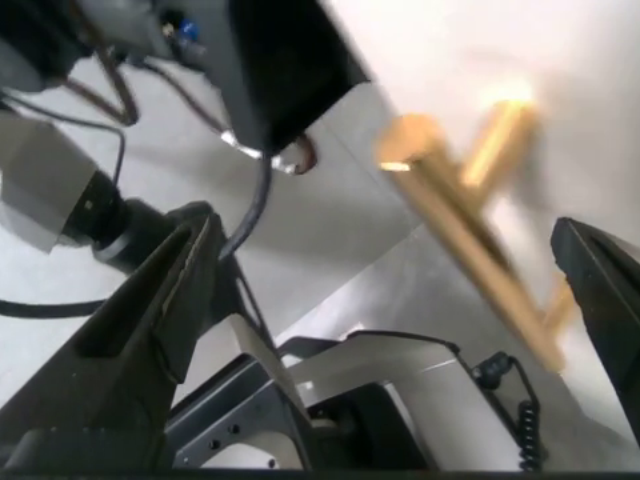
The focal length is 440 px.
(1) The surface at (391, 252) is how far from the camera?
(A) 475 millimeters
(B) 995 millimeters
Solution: B
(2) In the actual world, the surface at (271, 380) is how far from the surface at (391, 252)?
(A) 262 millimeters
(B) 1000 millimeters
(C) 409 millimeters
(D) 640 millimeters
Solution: D
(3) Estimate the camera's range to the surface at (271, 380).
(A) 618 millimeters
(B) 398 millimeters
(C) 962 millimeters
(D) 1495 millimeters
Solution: B
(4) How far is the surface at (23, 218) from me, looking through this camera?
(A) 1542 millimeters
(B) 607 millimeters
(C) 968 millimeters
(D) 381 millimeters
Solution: D
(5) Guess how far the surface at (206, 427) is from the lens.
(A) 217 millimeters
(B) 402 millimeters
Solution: B
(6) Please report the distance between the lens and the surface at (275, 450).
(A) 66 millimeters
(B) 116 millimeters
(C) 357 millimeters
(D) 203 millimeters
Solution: C
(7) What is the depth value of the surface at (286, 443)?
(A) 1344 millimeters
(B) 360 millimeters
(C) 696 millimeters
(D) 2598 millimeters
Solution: B
